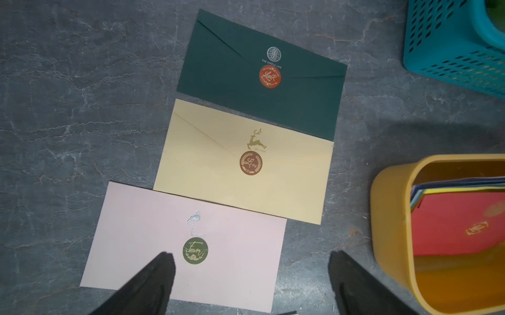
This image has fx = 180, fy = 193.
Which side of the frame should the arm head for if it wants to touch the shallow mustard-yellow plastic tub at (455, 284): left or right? Right.
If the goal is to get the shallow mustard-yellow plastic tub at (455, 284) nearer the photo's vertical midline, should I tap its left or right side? Right.
